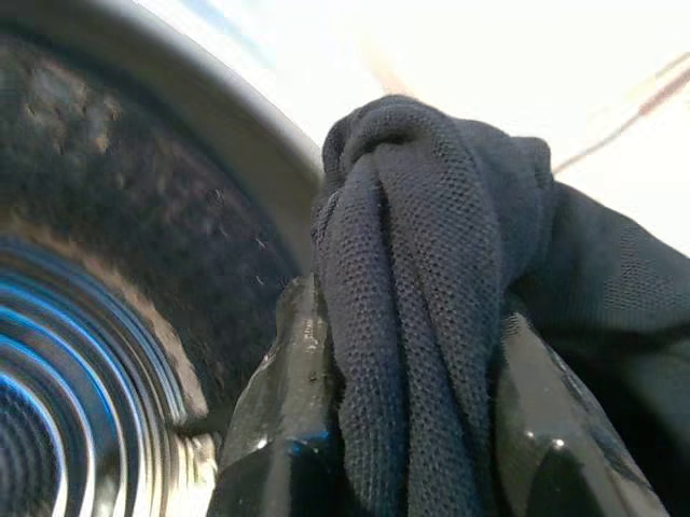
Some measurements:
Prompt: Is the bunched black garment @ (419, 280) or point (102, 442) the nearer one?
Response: The bunched black garment @ (419, 280).

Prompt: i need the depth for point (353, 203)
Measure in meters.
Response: 0.068 m.

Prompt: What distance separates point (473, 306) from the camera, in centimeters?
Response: 6.1 cm.

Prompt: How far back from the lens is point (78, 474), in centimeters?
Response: 53.7 cm.

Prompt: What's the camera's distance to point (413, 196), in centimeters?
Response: 6.6 cm.

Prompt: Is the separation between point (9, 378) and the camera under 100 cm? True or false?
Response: True.

